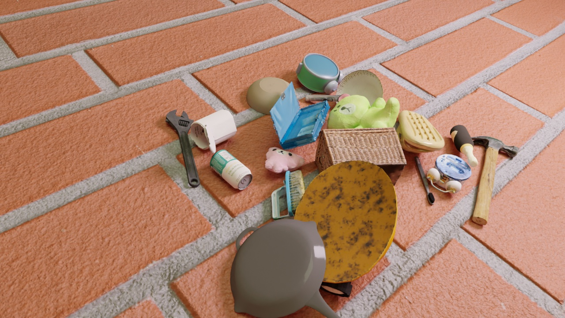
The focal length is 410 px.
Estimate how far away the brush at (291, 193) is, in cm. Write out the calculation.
Edges: (298, 169), (275, 219)
Actual size across the line of sight ≈ 12.4 cm
Size in pixels = √((298 - 275)² + (219 - 169)²) = 55 px
Depth = focal length · actual size / size in pixels = 410 · 12.4 / 55 = 92.4 cm
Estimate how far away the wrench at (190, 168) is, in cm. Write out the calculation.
Edges: (172, 110), (199, 184)
Actual size across the line of sight ≈ 19.7 cm
Size in pixels = √((199 - 172)² + (184 - 110)²) = 79 px
Depth = focal length · actual size / size in pixels = 410 · 19.7 / 79 = 102.2 cm
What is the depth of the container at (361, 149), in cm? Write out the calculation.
Edges: (317, 144), (406, 160)
Actual size across the line of sight ≈ 21.8 cm
Size in pixels = √((406 - 317)² + (160 - 144)²) = 90 px
Depth = focal length · actual size / size in pixels = 410 · 21.8 / 90 = 99.3 cm
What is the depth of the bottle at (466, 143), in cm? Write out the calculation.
Edges: (454, 126), (476, 166)
Actual size across the line of sight ≈ 12.2 cm
Size in pixels = √((476 - 454)² + (166 - 126)²) = 46 px
Depth = focal length · actual size / size in pixels = 410 · 12.2 / 46 = 108.7 cm
